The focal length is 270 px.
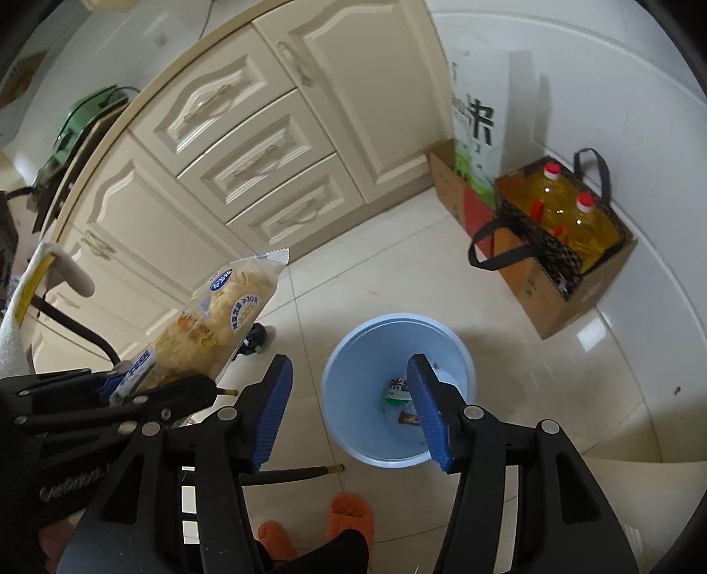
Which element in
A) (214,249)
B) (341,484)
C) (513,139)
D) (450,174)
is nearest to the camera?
(513,139)

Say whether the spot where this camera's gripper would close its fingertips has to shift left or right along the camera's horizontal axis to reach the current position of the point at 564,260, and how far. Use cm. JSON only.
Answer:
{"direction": "right", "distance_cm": 33.7}

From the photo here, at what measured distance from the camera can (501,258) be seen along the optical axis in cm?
38.4

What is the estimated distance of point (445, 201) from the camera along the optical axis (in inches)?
32.19

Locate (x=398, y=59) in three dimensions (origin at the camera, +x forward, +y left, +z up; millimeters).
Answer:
(509, -132, 594)

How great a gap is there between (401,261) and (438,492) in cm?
65.1

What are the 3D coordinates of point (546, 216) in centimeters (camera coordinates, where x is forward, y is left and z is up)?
(44.8, -42.0, 15.5)

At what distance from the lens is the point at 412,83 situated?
22.54 inches

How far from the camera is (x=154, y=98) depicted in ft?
1.336

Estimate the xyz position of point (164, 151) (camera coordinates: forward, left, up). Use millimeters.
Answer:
(530, 480, 363)

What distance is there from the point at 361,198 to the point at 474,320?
51.6cm

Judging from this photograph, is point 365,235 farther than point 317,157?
Yes

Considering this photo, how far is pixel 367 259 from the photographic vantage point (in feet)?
2.861

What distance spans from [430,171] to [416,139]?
0.478 ft

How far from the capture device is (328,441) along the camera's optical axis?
63.7 cm

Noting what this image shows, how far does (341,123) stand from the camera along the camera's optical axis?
636 millimetres

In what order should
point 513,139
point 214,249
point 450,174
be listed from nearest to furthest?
point 513,139 → point 450,174 → point 214,249

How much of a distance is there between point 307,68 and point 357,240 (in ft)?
1.910

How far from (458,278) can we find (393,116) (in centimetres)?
49.3

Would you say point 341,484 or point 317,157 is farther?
point 317,157

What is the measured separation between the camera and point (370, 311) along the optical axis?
0.779 m

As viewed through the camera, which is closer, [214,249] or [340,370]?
[340,370]

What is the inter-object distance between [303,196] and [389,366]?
552mm

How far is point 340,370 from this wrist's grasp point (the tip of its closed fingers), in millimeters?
352

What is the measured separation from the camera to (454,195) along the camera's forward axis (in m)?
0.705

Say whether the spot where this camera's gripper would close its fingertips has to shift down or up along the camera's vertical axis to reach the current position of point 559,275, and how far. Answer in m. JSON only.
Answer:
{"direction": "up", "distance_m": 0.060}

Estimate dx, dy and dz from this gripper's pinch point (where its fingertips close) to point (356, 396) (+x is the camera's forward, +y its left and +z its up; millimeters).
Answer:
(369, -18, -169)
